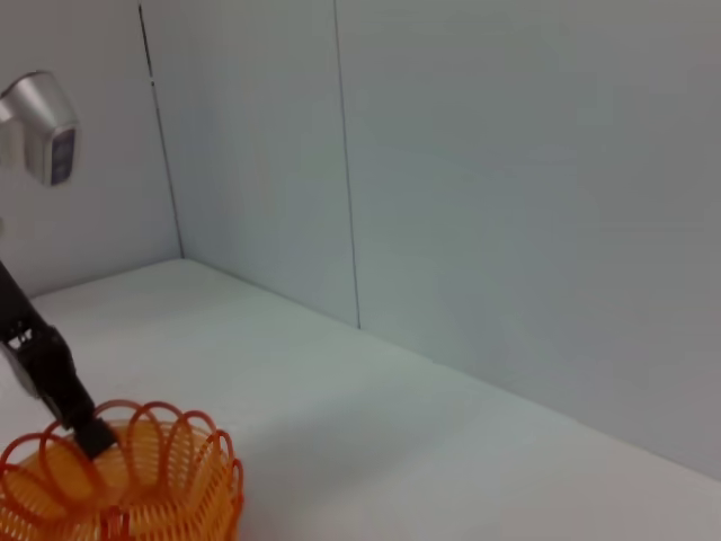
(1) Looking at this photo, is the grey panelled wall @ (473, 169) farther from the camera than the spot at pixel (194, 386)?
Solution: no
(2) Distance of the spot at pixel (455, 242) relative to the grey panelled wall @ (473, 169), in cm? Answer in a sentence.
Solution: The spot at pixel (455, 242) lies at a distance from the grey panelled wall @ (473, 169) of about 6 cm.
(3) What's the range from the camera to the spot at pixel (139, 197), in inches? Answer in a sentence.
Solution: Relative to the camera, the spot at pixel (139, 197) sits at a depth of 35 in.
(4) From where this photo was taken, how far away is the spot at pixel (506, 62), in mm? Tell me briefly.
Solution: The depth of the spot at pixel (506, 62) is 467 mm.
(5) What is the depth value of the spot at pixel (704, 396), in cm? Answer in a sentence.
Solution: In this image, the depth of the spot at pixel (704, 396) is roughly 43 cm.
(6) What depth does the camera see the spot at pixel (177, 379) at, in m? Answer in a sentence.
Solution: The spot at pixel (177, 379) appears at a camera distance of 0.61 m.
